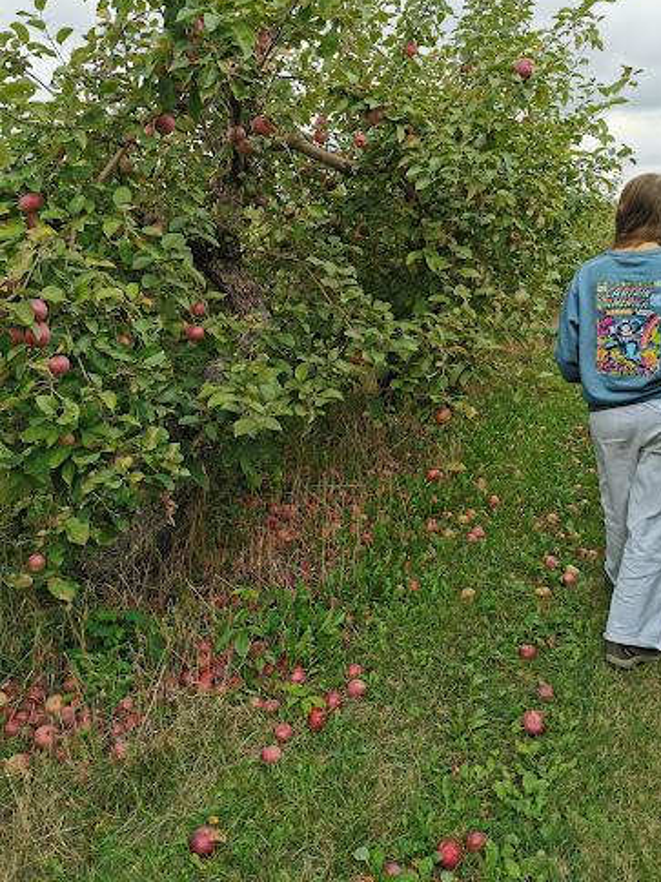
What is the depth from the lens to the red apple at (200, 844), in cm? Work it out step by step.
Edges: (202, 826), (202, 858)
Actual size parallel to the image plane ~ 9.0 cm
Size in pixels = 858 - 826 = 32 px
Focal length ~ 710 px
Distance from the camera = focal length * actual size / size in pixels = 710 * 9.0 / 32 = 199.7 cm
